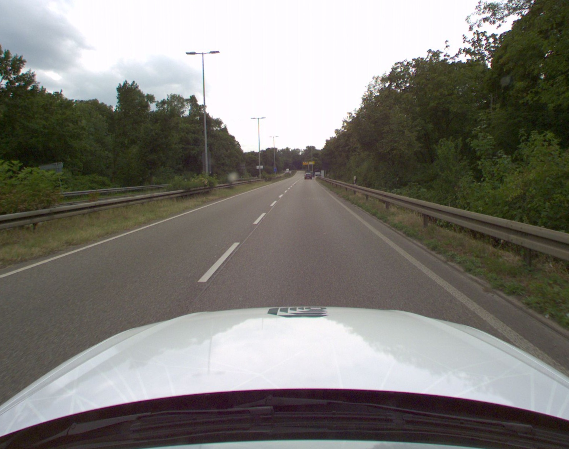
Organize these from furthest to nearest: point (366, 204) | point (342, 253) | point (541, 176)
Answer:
point (366, 204) → point (541, 176) → point (342, 253)

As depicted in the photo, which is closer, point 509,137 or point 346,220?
point 346,220

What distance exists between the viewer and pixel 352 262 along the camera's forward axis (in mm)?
6288

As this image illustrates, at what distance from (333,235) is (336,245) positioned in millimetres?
1128

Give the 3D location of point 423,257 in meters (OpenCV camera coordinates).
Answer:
(2.50, 0.56, 6.55)

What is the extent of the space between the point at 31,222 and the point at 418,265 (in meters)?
8.58

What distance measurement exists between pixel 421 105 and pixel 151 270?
2918cm

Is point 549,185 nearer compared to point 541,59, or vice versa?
point 541,59

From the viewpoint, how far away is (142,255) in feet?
23.4

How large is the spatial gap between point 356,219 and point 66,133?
1655 inches

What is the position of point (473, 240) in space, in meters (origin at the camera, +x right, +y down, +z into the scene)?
(4.19, 0.32, 7.98)

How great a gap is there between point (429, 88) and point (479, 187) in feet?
54.6

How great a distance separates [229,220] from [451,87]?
23126mm

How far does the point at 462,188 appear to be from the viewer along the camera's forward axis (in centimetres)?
1296

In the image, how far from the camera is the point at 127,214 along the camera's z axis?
498 inches

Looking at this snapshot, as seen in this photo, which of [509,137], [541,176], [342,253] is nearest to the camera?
[342,253]

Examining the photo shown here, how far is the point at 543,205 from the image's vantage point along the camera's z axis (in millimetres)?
8576

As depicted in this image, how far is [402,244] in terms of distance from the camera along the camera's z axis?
7.68 m

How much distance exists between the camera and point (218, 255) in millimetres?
6957

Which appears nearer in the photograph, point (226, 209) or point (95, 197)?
point (95, 197)

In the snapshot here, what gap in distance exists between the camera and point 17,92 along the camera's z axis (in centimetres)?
3643

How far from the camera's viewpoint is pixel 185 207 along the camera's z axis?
643 inches

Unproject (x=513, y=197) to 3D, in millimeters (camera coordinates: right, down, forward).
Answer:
(6280, -740, 9696)
